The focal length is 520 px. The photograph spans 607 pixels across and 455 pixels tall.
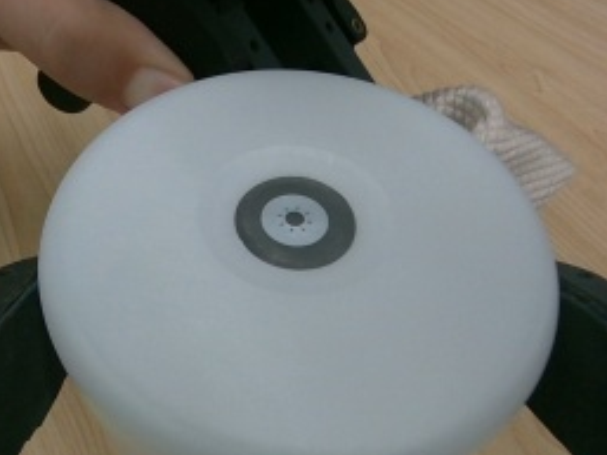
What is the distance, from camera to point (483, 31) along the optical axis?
358mm

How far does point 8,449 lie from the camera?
66 mm

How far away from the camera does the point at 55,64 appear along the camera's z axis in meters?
0.115

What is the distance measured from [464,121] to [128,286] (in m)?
0.111

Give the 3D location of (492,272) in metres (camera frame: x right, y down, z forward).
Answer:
(0.024, 0.006, 0.070)

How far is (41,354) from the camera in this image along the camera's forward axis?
0.240 ft

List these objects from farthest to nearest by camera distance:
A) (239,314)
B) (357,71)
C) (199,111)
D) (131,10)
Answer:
1. (357,71)
2. (131,10)
3. (199,111)
4. (239,314)

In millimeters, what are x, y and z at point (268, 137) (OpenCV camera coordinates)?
(-6, -14, 81)

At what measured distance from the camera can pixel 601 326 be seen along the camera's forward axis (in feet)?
0.242

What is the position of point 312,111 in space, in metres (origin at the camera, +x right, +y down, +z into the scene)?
(0.001, -0.019, 0.086)

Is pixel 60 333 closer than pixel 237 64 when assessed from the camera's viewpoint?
Yes

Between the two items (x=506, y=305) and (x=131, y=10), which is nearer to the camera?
(x=506, y=305)

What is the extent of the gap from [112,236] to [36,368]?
2.5 centimetres

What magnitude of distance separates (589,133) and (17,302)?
1.010ft

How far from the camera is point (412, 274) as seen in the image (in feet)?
0.223

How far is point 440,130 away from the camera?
0.086 m

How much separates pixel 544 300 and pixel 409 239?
1.9 centimetres

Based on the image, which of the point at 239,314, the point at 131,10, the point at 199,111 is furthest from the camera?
the point at 131,10

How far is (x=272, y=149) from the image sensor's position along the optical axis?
79mm

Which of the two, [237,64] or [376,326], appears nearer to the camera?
[376,326]

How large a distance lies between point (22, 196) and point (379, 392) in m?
0.228

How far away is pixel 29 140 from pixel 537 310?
0.262 meters

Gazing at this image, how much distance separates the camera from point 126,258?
0.065 m
